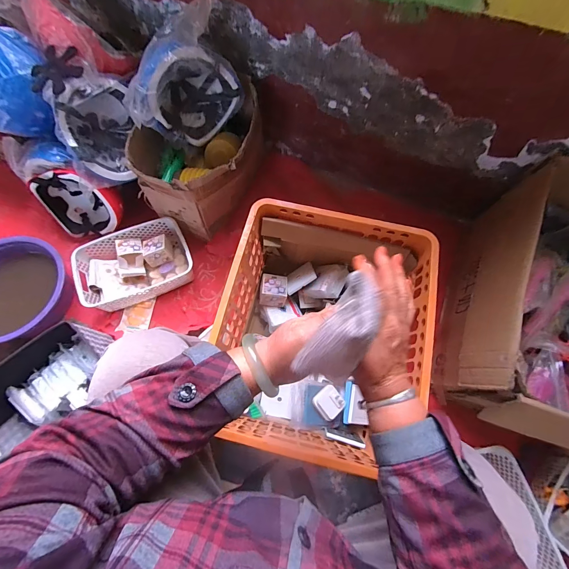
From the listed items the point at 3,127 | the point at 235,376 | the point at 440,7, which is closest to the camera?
the point at 235,376

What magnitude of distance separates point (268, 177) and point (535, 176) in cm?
67.0

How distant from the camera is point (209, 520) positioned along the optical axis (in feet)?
0.845

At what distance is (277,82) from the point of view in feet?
2.576

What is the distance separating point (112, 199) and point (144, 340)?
0.618 m

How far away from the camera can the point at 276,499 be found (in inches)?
12.09

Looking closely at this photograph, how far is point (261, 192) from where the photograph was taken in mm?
952

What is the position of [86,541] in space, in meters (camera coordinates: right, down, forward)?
(-0.134, 0.174, 0.205)

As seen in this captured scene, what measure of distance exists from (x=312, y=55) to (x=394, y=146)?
1.031ft

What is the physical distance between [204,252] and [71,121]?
45.1cm

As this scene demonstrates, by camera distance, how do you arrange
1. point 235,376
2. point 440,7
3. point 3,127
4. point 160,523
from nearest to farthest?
point 160,523 < point 235,376 < point 440,7 < point 3,127

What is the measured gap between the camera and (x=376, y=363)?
0.962 ft

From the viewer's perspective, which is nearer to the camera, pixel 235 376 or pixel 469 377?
pixel 235 376

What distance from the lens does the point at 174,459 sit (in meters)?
0.291

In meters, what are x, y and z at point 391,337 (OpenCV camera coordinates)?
(0.106, 0.053, 0.301)

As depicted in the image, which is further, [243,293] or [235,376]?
[243,293]

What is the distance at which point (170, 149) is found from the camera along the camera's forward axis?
0.853m

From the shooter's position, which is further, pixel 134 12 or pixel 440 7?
pixel 134 12

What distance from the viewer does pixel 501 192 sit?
2.684 feet

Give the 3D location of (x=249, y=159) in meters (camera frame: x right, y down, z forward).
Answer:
(-0.092, -0.335, 0.808)

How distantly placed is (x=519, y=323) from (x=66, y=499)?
66.9cm

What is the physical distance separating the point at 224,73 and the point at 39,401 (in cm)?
90.8

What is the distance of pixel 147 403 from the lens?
11.65 inches
